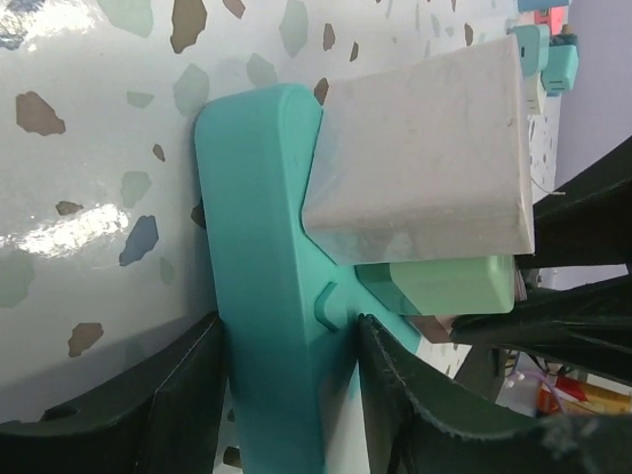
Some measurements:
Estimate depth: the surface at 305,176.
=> Approximately 4.9 inches
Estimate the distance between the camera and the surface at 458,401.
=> Approximately 3.0 inches
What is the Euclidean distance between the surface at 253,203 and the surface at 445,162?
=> Approximately 2.0 inches
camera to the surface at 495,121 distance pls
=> Approximately 4.4 inches
